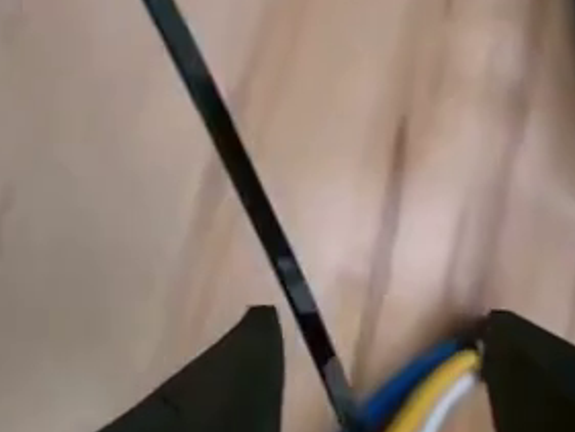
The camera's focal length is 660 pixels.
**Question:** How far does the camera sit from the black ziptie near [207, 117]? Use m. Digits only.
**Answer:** 0.127

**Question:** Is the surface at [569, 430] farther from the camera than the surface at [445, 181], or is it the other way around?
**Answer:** surface at [445, 181]

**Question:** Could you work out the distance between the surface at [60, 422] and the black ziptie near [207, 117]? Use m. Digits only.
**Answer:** 0.059

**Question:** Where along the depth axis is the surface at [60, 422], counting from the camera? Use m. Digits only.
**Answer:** 0.109

